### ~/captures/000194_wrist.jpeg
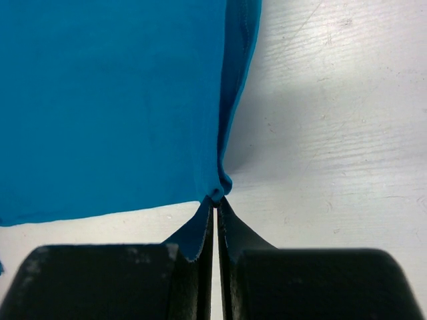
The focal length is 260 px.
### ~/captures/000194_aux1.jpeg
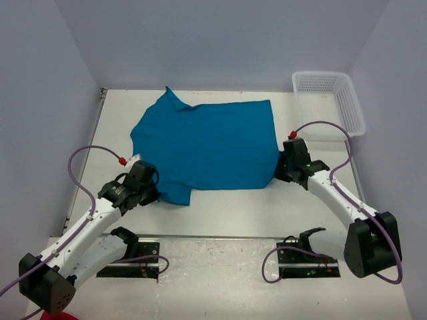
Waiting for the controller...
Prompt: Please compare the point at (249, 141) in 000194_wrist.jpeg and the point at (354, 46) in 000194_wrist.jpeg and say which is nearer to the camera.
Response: Weighing the point at (249, 141) in 000194_wrist.jpeg against the point at (354, 46) in 000194_wrist.jpeg for camera distance, the nearer is the point at (354, 46) in 000194_wrist.jpeg.

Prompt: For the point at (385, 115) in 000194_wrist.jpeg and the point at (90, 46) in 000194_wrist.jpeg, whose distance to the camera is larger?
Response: For the point at (385, 115) in 000194_wrist.jpeg versus the point at (90, 46) in 000194_wrist.jpeg, the deeper object is the point at (90, 46) in 000194_wrist.jpeg.

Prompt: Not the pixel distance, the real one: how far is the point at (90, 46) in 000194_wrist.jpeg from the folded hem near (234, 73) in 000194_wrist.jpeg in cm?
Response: Between the point at (90, 46) in 000194_wrist.jpeg and the folded hem near (234, 73) in 000194_wrist.jpeg, the distance is 12.2 cm.

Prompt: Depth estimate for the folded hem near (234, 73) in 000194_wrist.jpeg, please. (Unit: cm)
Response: Relative to the camera, the folded hem near (234, 73) in 000194_wrist.jpeg sits at a depth of 18.4 cm.

